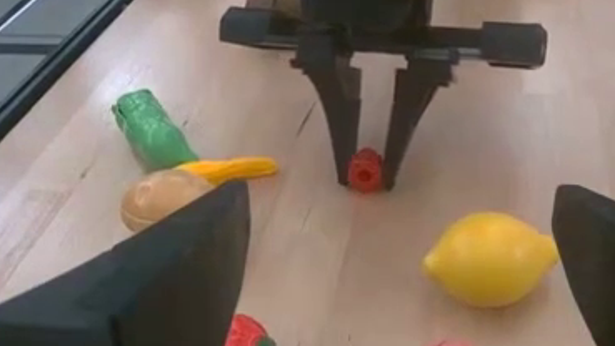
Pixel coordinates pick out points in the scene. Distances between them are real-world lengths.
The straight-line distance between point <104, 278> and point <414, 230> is 24.5 cm.
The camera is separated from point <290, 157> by 35.6 cm.
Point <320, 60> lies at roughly 29.4 cm from the camera.
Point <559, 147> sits 31.9 cm from the camera.
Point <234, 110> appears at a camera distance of 39.9 cm.
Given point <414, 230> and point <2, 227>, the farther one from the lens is point <2, 227>.
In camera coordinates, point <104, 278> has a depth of 7.0 cm.
